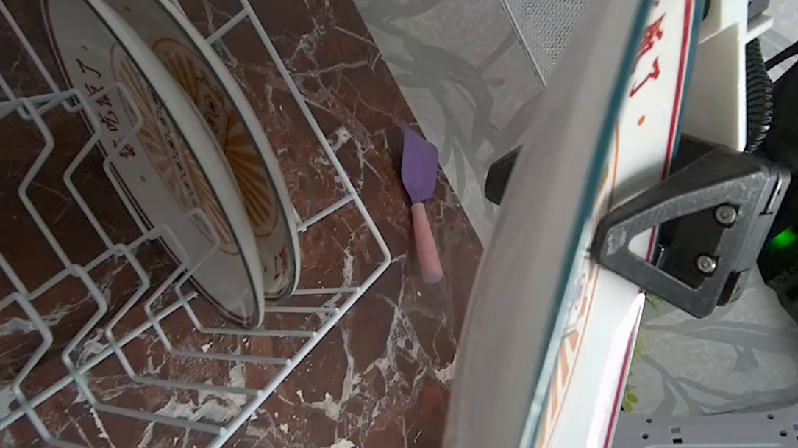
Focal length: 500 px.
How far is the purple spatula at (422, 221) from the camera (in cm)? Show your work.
Real size ≈ 19.8 cm
Edge pixels: (418, 133), (425, 281)
Apparent size = sqrt((425 - 418)^2 + (281 - 133)^2) = 148 px
Depth = focal length * real size / apparent size = 500 * 19.8 / 148 = 66.9 cm
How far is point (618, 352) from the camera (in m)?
0.20
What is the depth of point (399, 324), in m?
0.55
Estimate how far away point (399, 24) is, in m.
0.77
